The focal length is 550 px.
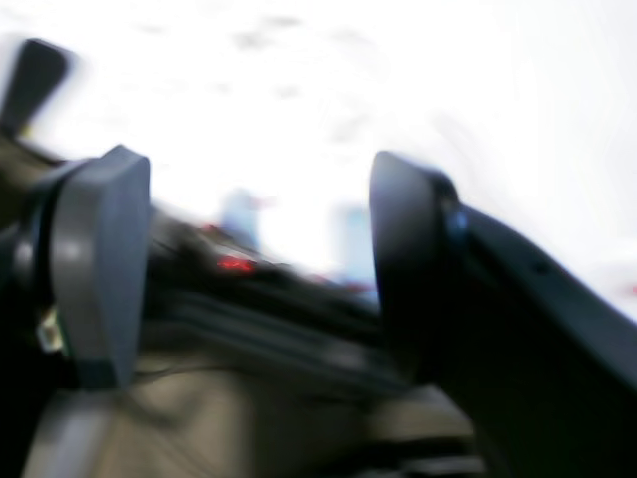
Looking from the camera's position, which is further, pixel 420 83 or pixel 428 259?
pixel 420 83

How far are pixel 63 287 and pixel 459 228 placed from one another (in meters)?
0.060

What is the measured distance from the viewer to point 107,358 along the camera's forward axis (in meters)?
0.086

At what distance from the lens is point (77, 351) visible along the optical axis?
0.083 m

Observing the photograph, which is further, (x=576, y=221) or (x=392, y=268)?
(x=576, y=221)

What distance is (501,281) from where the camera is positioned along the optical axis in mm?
79

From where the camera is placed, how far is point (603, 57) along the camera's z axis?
207 millimetres

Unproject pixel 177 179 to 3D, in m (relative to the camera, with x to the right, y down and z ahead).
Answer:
(-0.057, -0.024, 0.214)

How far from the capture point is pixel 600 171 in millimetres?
206

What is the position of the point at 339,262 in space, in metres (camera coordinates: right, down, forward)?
(0.007, 0.009, 0.211)

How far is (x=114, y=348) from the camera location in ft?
0.286

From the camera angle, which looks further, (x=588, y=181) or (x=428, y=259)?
(x=588, y=181)

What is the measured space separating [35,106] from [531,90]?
0.201 meters

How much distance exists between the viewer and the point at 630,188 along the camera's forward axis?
0.205 metres

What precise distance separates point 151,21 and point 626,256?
0.201 meters

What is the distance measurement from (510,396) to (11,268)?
72 mm

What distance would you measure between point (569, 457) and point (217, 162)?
169 millimetres

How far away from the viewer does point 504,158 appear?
20.8 centimetres

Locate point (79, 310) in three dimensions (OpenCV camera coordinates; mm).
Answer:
(-36, 11, 79)

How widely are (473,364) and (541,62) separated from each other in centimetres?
15.9

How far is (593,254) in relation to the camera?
204 millimetres
